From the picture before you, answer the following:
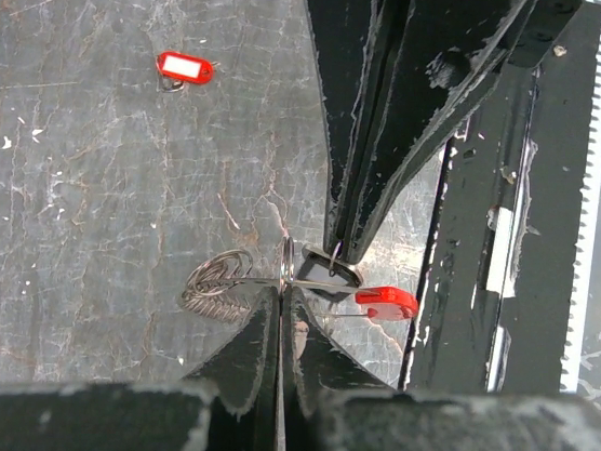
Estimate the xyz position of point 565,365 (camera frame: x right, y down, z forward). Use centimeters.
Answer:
(20.0, 10.5, 35.3)

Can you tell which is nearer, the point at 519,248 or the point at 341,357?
the point at 341,357

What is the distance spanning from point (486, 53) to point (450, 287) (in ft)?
0.96

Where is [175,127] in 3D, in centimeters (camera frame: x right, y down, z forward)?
(-10.4, -8.1, 38.5)

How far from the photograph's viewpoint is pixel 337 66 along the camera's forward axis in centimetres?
11.2

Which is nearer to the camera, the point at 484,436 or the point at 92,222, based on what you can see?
the point at 484,436

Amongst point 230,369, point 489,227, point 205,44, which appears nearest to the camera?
point 230,369

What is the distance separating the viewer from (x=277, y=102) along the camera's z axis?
0.40 metres

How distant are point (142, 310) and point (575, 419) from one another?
347 mm

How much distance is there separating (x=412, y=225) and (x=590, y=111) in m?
0.19

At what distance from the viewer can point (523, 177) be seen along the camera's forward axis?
1.277ft

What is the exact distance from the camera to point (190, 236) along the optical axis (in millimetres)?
363

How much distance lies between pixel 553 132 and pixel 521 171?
0.05m

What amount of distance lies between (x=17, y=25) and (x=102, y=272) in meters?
0.23

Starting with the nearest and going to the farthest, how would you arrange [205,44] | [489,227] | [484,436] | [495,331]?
[484,436]
[495,331]
[489,227]
[205,44]

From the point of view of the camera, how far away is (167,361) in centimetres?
33.9

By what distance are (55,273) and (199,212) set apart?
4.65 inches

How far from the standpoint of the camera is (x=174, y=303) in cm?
34.9

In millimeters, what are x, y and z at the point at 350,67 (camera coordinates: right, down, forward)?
(12, -37, 111)

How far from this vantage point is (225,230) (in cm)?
36.6

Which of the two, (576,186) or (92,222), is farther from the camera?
(576,186)

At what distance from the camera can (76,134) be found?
378mm

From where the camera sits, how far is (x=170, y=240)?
361 millimetres
